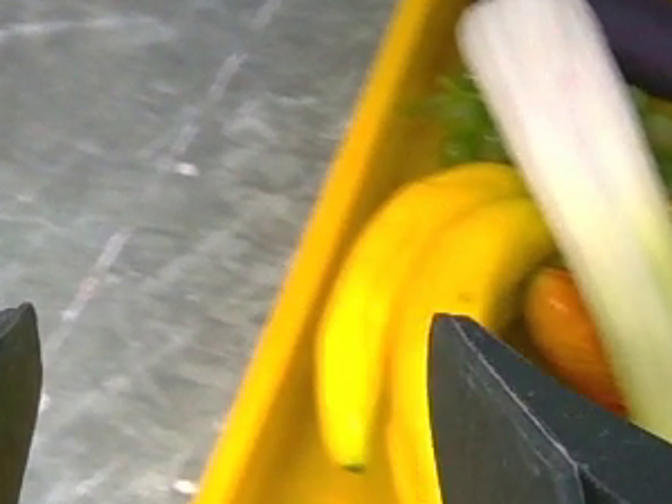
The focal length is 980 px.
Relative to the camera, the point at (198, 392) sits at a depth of 42.8 centimeters.
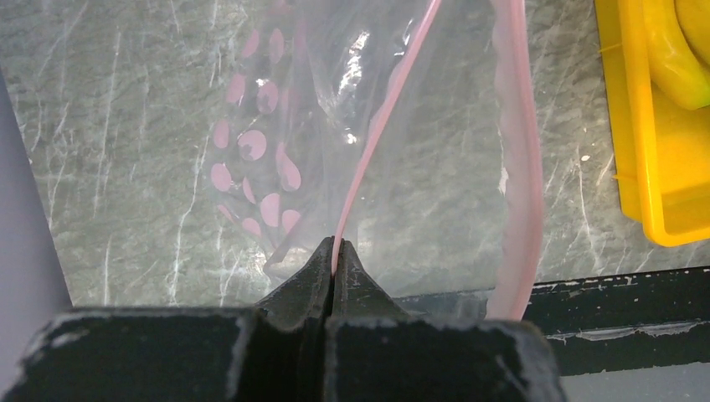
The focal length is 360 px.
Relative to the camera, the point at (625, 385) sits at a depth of 41.9 centimeters.
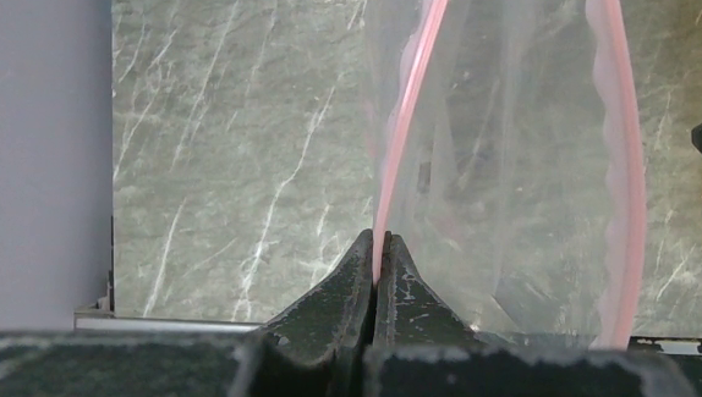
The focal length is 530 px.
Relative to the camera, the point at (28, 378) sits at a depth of 3.5 centimeters.
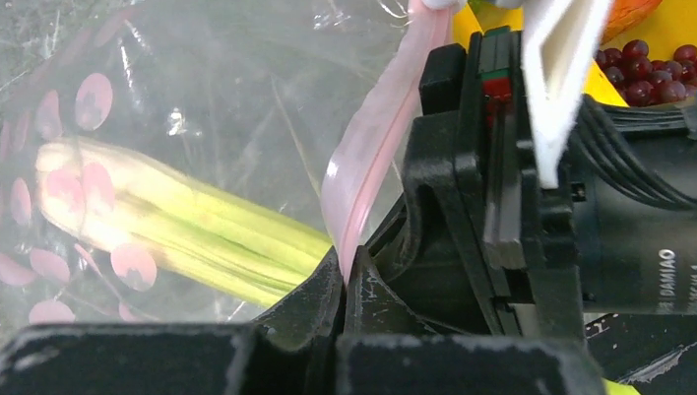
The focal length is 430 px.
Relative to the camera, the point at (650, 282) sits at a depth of 9.6 centimeters.
